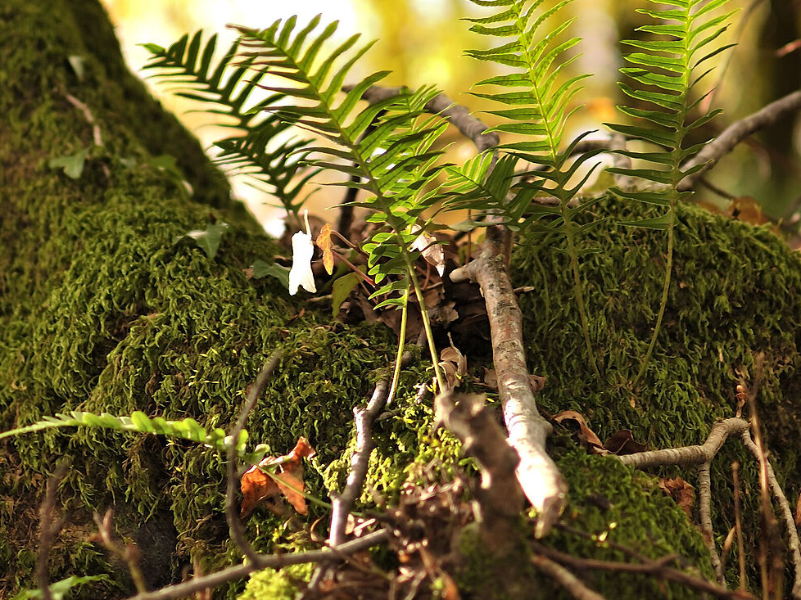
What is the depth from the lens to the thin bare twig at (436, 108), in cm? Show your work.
Edges: (369, 87), (498, 144)
Actual size parallel to the image plane ≈ 9.3 cm
Size in the image = √((498 − 369)² + (144 − 87)²) = 141 px
Focal length ≈ 2840 px
Distance = focal length × actual size / size in the image = 2840 × 9.3 / 141 = 187.3 cm
